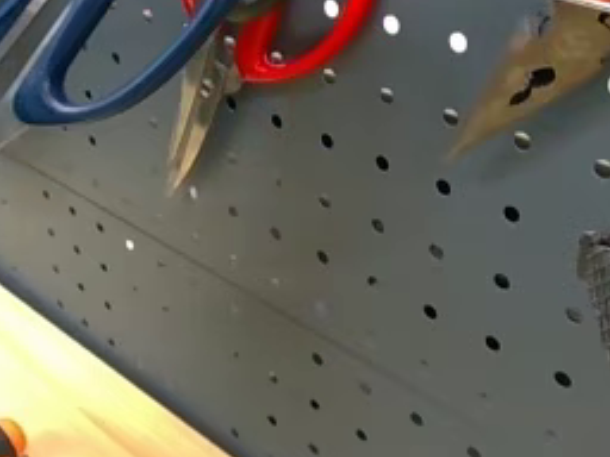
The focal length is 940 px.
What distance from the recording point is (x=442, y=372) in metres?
0.33

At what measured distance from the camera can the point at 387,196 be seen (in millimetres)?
316

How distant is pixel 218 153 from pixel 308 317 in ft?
0.24

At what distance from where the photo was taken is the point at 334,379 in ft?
1.24

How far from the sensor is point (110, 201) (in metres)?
0.44

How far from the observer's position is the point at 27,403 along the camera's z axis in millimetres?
478

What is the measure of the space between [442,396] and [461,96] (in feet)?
0.37

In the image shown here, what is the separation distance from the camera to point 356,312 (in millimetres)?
353

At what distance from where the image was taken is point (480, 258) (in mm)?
300

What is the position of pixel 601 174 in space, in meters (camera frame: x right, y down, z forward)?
(0.077, -0.014, 0.260)

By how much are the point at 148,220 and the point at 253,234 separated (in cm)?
7.2

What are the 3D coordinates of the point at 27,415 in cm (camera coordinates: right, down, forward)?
(-14.1, 9.6, 47.1)

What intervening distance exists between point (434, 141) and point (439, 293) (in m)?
0.06

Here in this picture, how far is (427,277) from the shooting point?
1.047 ft

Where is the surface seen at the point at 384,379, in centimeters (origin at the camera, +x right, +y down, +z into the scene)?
(2.8, 5.5, 35.7)

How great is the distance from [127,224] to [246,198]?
0.311 ft

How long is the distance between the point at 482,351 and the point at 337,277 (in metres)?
0.06

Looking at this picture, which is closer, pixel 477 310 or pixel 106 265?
pixel 477 310

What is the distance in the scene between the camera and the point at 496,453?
333 millimetres
